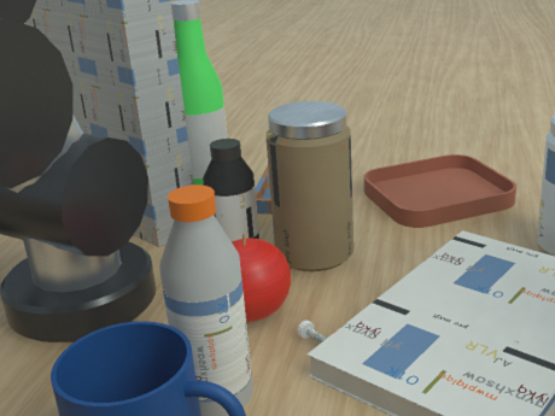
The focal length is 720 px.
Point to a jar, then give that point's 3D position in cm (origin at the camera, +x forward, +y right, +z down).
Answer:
(310, 183), at (65.2, 3.0, -2.2)

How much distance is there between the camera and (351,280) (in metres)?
0.677

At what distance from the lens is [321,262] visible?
68.6 centimetres

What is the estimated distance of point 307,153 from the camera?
639mm

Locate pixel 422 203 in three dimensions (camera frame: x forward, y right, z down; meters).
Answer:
(0.812, 0.166, -0.006)

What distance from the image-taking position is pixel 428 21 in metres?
1.782

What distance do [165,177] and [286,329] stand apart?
0.225 m

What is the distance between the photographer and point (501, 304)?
0.583 m

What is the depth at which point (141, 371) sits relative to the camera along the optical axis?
20.22 inches

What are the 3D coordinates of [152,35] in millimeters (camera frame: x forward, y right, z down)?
(691, -118, -164)

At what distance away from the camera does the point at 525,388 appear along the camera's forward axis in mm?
488

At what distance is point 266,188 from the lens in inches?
34.57
